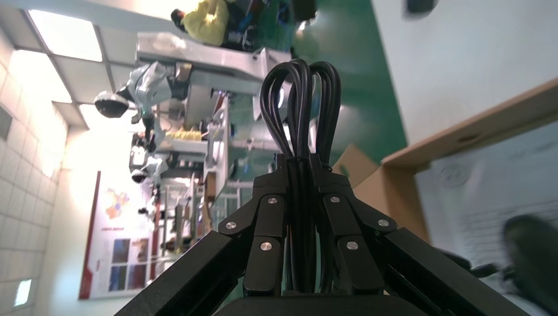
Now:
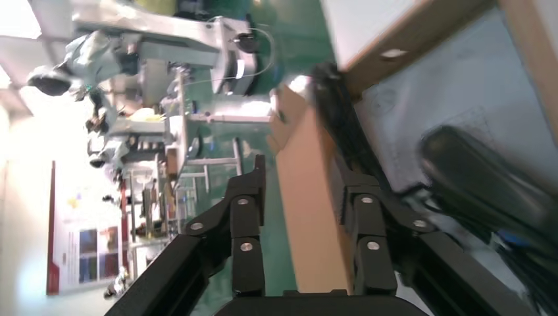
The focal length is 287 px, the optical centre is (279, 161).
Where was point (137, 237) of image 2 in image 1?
[166, 252]
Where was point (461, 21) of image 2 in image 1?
[545, 118]
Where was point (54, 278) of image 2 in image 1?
[87, 283]
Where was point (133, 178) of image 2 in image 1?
[169, 193]
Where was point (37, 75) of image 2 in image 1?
[101, 98]
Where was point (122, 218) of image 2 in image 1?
[154, 232]
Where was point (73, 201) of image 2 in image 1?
[112, 211]
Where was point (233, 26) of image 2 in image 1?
[278, 58]
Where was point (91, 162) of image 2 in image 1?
[134, 177]
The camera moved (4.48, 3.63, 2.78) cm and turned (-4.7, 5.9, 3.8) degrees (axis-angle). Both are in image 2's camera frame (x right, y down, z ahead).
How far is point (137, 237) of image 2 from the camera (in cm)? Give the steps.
In image 1: (166, 252)
Lens distortion: small
With the camera's turn undone = (166, 252) rotated by (4.7, -5.9, -3.8) degrees = (139, 239)
Parallax in x = 139 − 137 = 2 px, too small to triangulate
Estimated depth ≈ 587.4 cm
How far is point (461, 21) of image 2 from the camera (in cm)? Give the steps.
In image 1: (545, 118)
Lens distortion: small
With the camera's turn undone = (545, 118) rotated by (4.7, -5.9, -3.8) degrees = (495, 83)
Parallax in y = 83 − 21 = 62 px
Pixels from centre = 83 − 161 = -78 px
Depth = (focal length × move down − pixels from centre × move ahead) / parallax = (287 × 3.63 − (-78) × 2.78) / 62 = (1041.81 − (-216.84)) / 62 = 1258.65 / 62 = 20.3 cm
